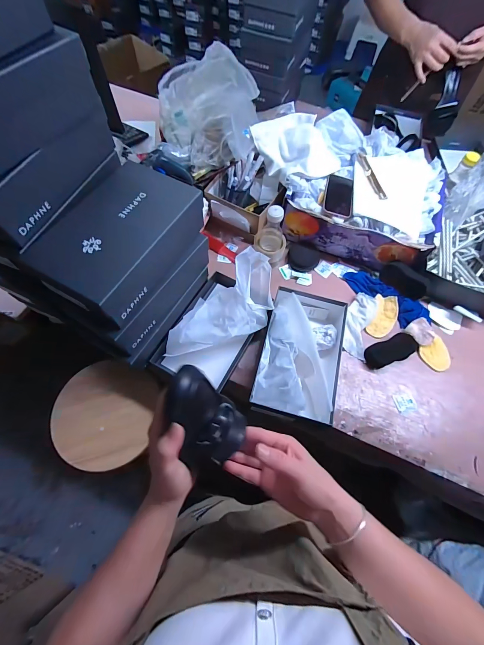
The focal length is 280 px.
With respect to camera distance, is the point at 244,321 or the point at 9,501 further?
the point at 9,501

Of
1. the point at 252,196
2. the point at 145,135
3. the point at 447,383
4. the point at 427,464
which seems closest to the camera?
the point at 427,464

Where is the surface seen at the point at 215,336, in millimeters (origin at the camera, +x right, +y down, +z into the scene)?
(-63, 33, 654)

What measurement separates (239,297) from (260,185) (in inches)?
17.37

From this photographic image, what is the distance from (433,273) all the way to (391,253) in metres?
0.12

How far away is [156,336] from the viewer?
2.113 feet

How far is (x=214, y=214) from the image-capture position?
0.81 m

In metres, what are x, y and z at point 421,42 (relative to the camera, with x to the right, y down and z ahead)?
(0.512, -0.796, 0.794)

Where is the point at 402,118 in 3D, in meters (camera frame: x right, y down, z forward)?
(0.581, -0.742, 1.015)

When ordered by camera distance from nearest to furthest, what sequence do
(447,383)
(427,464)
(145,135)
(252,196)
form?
(427,464) → (447,383) → (252,196) → (145,135)

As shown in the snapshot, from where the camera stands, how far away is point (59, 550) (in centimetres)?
105.3

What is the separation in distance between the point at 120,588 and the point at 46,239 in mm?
540

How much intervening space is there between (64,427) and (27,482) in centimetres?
72.9

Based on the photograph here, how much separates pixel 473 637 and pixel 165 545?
318mm

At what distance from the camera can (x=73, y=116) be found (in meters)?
0.47

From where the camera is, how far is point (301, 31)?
88.2 centimetres

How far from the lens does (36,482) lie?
1.14m

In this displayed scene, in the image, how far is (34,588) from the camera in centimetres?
88.1

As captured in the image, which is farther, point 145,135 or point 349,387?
point 145,135

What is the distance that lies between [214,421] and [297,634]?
0.19 metres

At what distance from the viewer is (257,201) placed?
86.6 cm

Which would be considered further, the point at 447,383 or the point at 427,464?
the point at 447,383

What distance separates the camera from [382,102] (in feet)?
3.48
